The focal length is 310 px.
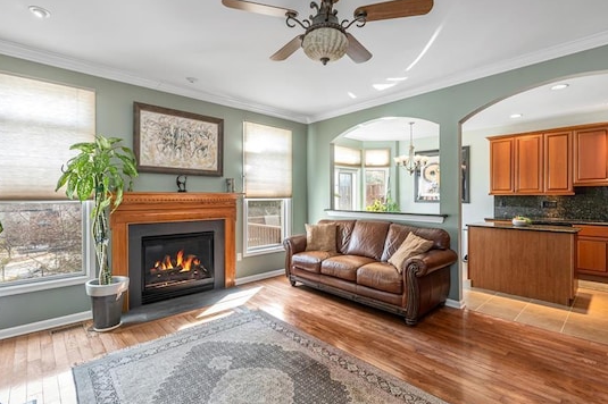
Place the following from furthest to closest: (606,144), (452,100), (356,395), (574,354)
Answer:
(606,144)
(452,100)
(574,354)
(356,395)

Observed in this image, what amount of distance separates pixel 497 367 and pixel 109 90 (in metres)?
4.71

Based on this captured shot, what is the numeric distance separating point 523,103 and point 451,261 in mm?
2927

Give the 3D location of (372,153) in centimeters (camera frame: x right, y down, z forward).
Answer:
(172, -122, 773)

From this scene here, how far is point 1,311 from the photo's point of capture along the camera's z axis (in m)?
2.89

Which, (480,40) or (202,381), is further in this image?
(480,40)

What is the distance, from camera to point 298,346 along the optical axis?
2714 mm

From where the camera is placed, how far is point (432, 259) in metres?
3.31

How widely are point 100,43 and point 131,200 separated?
1.64 metres

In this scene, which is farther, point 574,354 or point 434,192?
point 434,192

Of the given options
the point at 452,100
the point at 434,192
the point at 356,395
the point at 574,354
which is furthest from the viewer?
the point at 434,192

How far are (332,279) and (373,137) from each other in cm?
445

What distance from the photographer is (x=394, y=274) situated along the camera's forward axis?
331 centimetres

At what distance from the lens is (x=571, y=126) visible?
517 centimetres

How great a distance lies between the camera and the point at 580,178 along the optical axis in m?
5.03

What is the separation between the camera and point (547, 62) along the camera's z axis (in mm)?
3047

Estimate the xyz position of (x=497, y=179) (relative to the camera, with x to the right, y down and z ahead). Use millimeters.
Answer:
(3665, -423, 5832)

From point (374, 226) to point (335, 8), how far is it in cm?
288

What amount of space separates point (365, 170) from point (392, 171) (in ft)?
2.21

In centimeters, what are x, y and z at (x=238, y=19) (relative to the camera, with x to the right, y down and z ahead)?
(-54, -149, 249)

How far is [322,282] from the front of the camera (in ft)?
13.3

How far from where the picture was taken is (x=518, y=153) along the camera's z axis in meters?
5.57

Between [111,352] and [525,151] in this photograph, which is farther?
[525,151]
